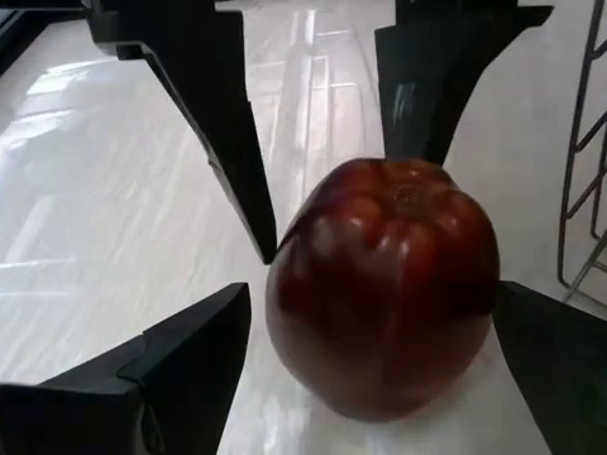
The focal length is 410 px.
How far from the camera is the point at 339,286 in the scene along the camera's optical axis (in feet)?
0.32

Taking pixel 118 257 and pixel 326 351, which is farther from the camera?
pixel 118 257

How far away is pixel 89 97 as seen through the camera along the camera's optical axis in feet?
1.01

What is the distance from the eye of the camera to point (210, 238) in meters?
0.20

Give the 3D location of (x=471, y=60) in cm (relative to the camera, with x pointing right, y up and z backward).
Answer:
(5.1, 5.1, -12.2)

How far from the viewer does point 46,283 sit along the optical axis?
20.7cm

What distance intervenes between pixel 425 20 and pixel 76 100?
27.5 cm

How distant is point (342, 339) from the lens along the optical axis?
103 mm

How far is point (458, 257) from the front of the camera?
0.309 feet

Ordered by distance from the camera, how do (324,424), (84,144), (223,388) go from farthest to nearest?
1. (84,144)
2. (324,424)
3. (223,388)

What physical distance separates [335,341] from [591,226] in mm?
132

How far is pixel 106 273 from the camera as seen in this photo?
20.4 centimetres

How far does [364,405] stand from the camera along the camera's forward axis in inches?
4.44

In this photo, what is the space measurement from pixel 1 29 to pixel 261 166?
0.39 metres

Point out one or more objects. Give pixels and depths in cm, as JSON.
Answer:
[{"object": "tomato", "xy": [386, 291], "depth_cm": 9.3}]

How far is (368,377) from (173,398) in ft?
0.18

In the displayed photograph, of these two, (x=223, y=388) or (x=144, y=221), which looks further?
(x=144, y=221)

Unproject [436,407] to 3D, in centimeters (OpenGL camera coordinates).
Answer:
(4.6, -6.3, -13.8)
